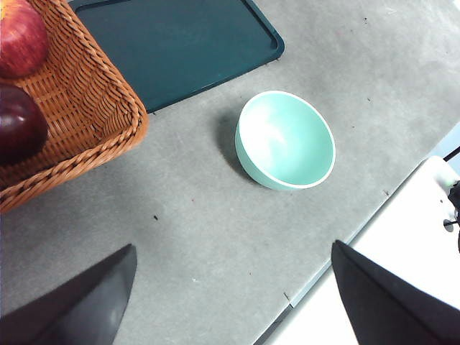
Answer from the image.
Drag the red apple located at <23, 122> horizontally toward the nearest side edge of the frame. Which of its sides is at the front, left or right?
Left
The red apple would end up on which side, right or left, if the picture were turned through 360°?
Left
Starting from the middle of the photo, should the arm slide left or right to avoid the brown wicker basket located at <95, 114>?
Right
Compared with panning right, does panning the camera left carry less or more chance of the brown wicker basket located at <95, 114> blocking the middle of the view?
More
